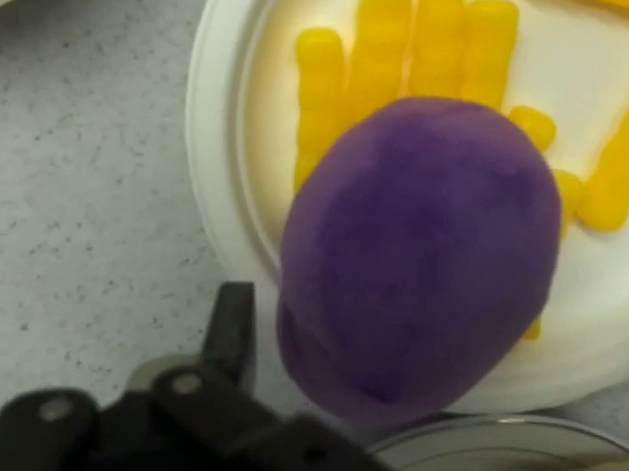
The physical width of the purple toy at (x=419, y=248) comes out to 8 centimetres.
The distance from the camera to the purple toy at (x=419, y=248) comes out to 15 centimetres.
